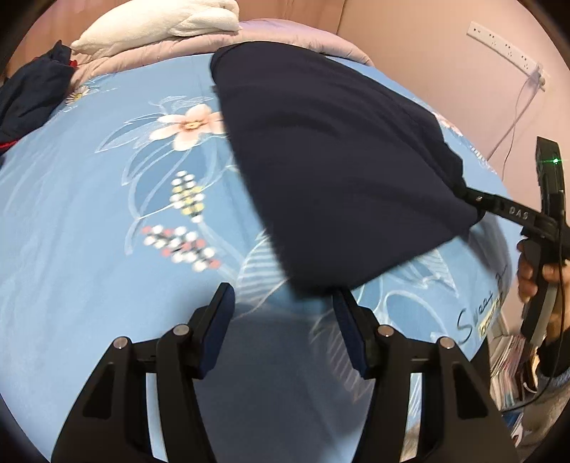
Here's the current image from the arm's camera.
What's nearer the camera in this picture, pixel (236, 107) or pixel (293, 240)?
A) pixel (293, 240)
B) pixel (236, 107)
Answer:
A
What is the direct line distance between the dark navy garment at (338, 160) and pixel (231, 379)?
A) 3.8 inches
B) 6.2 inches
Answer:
B
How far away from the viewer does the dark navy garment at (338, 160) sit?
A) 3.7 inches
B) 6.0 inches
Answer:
B
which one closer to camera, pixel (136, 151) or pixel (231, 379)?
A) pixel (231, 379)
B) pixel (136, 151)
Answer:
A
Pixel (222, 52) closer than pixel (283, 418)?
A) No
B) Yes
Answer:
A
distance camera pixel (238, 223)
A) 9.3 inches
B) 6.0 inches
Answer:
B
